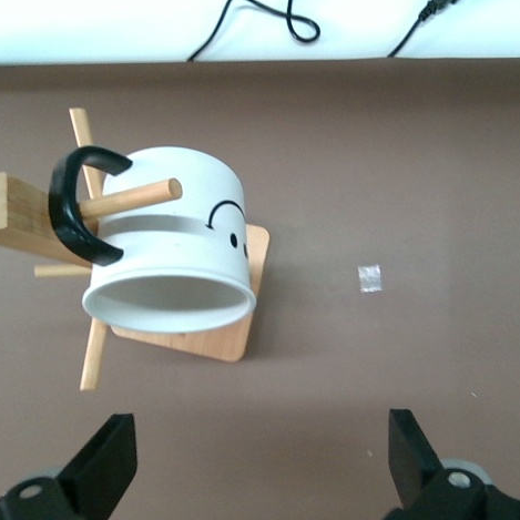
How far left/right, up/down and in/out from the fingertips is the small white scrap @ (370, 275)? In millimeters, please. Roughly is fine.
103 millimetres right, 12 millimetres up and 344 millimetres forward
